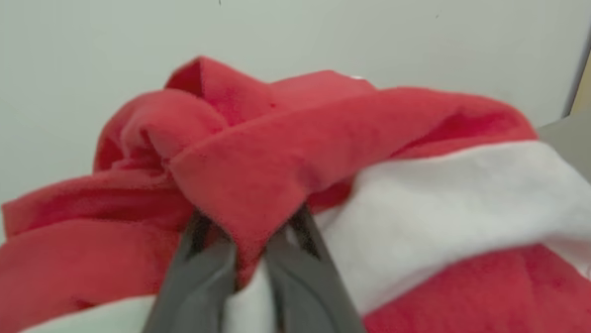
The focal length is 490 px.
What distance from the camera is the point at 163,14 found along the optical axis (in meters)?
0.632

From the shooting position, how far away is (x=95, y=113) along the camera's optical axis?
0.618 metres

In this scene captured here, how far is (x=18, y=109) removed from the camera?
55.5cm

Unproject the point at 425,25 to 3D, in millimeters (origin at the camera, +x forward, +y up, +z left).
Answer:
(990, 284, -259)

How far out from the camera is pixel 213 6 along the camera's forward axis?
0.677m

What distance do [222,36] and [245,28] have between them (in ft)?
0.135

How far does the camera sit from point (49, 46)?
55.1cm

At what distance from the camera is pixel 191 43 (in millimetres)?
675

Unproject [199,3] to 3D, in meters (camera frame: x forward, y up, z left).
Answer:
(0.661, 0.230, 0.134)

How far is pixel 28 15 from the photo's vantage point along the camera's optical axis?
0.525 meters

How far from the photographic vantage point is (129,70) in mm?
631

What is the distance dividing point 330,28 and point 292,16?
8.8 cm

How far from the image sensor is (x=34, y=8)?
0.526 meters

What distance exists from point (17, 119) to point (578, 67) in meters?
1.555

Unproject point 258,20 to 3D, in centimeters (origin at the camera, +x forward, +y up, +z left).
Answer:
(73.5, 22.5, 5.6)

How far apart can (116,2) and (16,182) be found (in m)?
0.266
